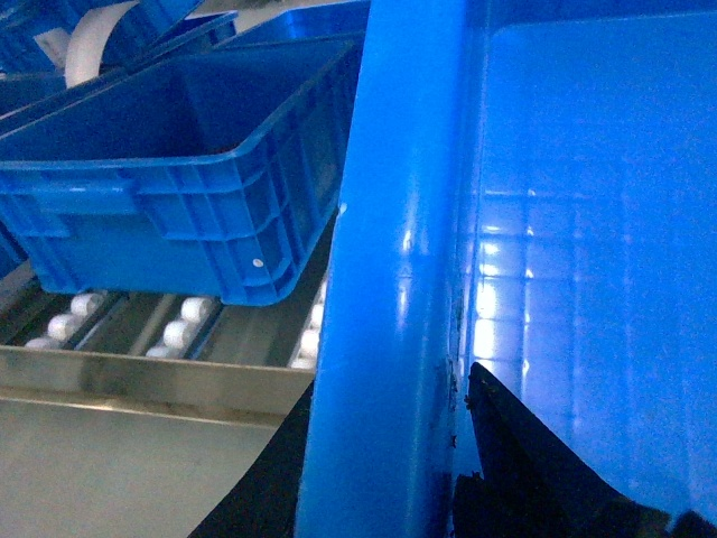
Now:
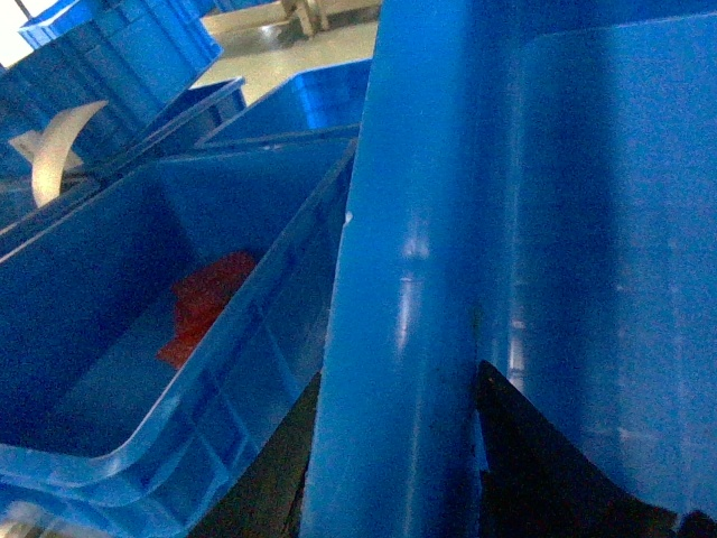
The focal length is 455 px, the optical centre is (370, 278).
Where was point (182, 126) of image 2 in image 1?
[188, 41]
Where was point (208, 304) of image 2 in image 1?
hidden
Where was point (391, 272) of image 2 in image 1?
moved
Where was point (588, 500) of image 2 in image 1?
on the gripper
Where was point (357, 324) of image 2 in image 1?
moved
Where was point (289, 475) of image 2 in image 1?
on the gripper
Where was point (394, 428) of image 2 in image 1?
on the gripper
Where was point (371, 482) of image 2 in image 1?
on the gripper
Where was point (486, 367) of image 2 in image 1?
on the gripper
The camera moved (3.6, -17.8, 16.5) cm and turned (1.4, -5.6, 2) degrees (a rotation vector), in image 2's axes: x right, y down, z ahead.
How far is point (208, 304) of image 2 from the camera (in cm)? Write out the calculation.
Match in image 1: hidden, so can't triangulate
Depth by eye ~ 52.3 cm
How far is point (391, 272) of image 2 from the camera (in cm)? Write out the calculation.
Match in image 1: it moved, so can't triangulate
Depth by eye ~ 7.1 cm
